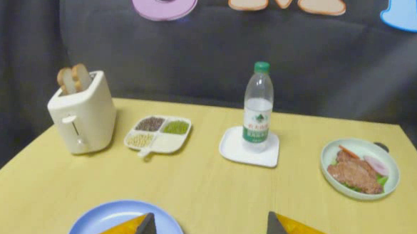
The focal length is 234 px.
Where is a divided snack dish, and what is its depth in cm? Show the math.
Position in the image: (158, 134)
Edge pixels: (124, 139), (191, 130)
Span in pixels = √((191 − 124)² + (139 − 130)²) = 68 px
Actual span ≈ 18.0 cm
Depth = focal length × actual span / span in pixels = 234 × 18.0 / 68 = 61.9 cm
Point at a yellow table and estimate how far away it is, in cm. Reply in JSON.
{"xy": [221, 197], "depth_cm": 42.7}
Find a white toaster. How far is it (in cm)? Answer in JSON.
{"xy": [83, 114], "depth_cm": 47.6}
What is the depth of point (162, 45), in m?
0.720
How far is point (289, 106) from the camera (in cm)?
72.3
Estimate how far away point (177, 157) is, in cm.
53.4
